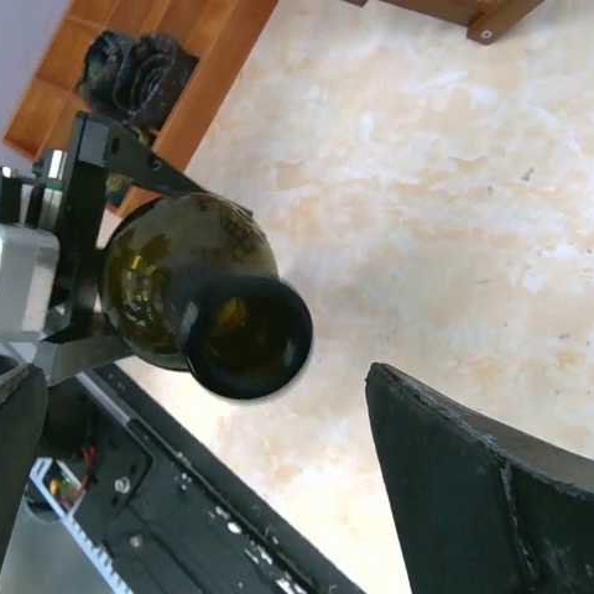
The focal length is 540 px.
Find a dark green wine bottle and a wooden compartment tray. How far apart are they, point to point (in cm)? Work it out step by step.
Dark green wine bottle: at (203, 309), depth ≈ 15.6 cm
Wooden compartment tray: at (51, 104), depth ≈ 65.6 cm
Gap in the image plane ≈ 31.8 cm
Depth gap = 65.6 - 15.6 = 50.0 cm
Distance = √(gap in the image plane² + depth gap²) = √(31.8² + 50.0²) = 59.3 cm
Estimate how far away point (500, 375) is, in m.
0.358
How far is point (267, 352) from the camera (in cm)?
16.8
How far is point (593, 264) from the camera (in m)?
0.343
